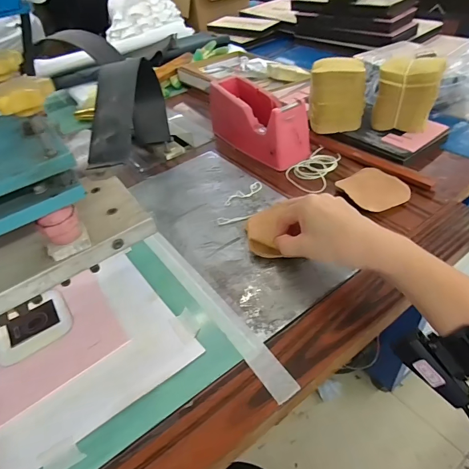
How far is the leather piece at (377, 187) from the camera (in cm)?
49.7
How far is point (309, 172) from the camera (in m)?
0.556
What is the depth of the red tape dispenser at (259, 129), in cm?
60.3
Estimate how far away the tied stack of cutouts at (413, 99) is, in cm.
53.7
